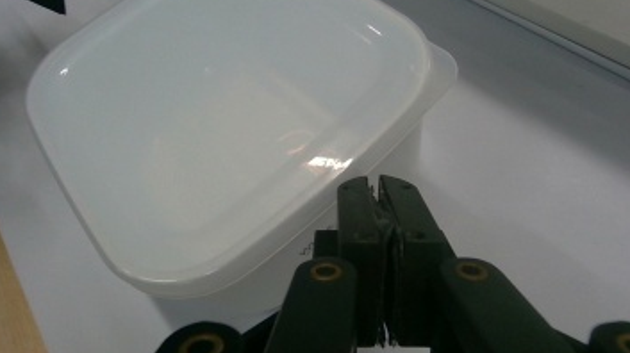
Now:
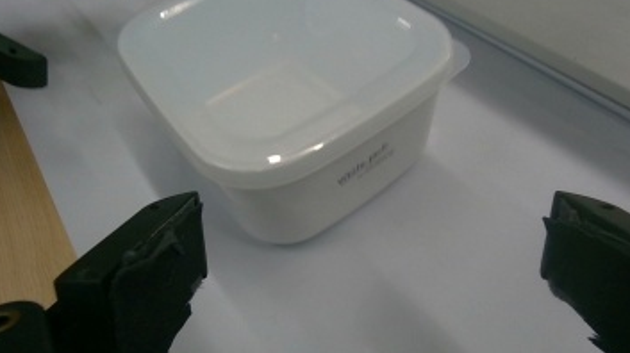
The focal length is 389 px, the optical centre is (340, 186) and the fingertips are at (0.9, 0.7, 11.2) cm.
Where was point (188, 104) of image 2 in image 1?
[99, 187]
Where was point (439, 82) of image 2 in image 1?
[421, 114]
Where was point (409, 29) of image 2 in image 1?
[377, 41]
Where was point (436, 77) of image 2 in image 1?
[414, 108]
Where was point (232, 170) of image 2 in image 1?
[152, 281]
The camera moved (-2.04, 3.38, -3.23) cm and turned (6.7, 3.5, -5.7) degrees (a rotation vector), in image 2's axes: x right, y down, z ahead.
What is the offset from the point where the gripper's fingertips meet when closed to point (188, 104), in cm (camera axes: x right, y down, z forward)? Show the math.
Match in image 1: (99, 187)
Lens distortion: small
Corrected for the turn = (99, 187) rotated by (-6.7, -3.5, 5.7) degrees = (63, 207)
Parallax in x = 63 − 188 = -125 px
Pixels from centre = 63 − 340 = -277 px
Depth = (focal length × move right − pixels from centre × move ahead) / parallax = (389 × (-2.04) − (-277) × (-3.23)) / (-125) = (-793.56 − 894.71) / (-125) = -1688.27 / (-125) = 13.5 cm
Right of the camera = (x − centre x) × depth / focal length = (188 − 340) × 13.5 / 389 = -5.3 cm
Down from the camera = (y − centre y) × depth / focal length = (104 − 186) × 13.5 / 389 = -2.8 cm
From the fingertips = (right, down, depth) − fingertips = (-5.3, -2.8, 13.5) − (0.9, 0.7, 11.2) = (-6.2, -3.5, 2.3) cm
Would the fingertips close on that exact spot? no
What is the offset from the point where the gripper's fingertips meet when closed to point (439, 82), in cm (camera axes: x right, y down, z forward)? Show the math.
Match in image 1: (421, 114)
Lens distortion: small
Corrected for the turn = (421, 114) rotated by (-6.7, -3.5, 5.7) degrees = (400, 168)
Parallax in y = 168 − 82 = 86 px
Pixels from centre = 168 − 186 = -18 px
Depth = (focal length × move down − pixels from centre × move ahead) / parallax = (389 × 3.38 − (-18) × (-3.23)) / 86 = (1314.82 − 58.14) / 86 = 1256.68 / 86 = 14.6 cm
Right of the camera = (x − centre x) × depth / focal length = (439 − 340) × 14.6 / 389 = 3.7 cm
Down from the camera = (y − centre y) × depth / focal length = (82 − 186) × 14.6 / 389 = -3.9 cm
From the fingertips = (right, down, depth) − fingertips = (3.7, -3.9, 14.6) − (0.9, 0.7, 11.2) = (2.8, -4.6, 3.4) cm
Would the fingertips close on that exact spot? no
